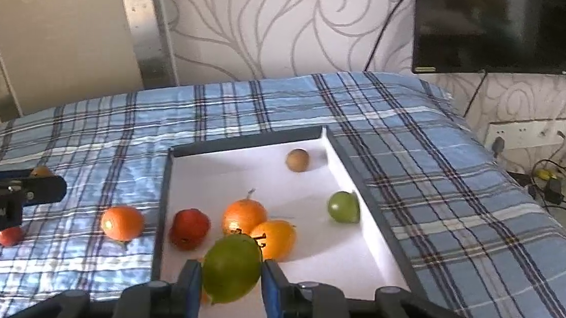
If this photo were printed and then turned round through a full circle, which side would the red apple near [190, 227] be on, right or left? left
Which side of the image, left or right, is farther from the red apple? right
